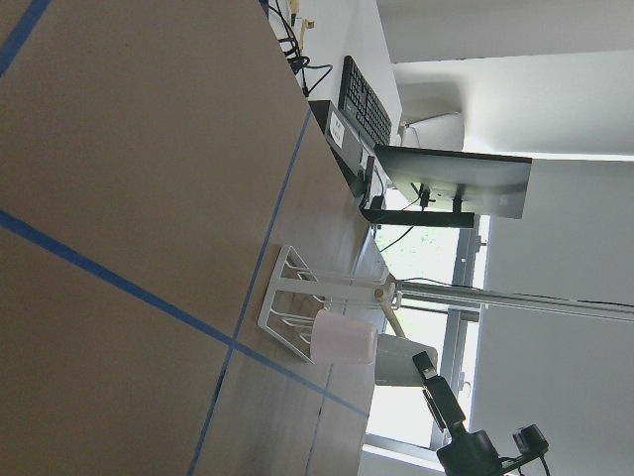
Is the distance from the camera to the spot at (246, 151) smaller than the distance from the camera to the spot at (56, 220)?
No
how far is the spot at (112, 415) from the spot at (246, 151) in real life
34.0 centimeters
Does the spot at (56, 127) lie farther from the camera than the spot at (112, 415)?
No
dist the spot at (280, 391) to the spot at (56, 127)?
53.6 centimeters
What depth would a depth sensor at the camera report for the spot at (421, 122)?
243.1 centimeters
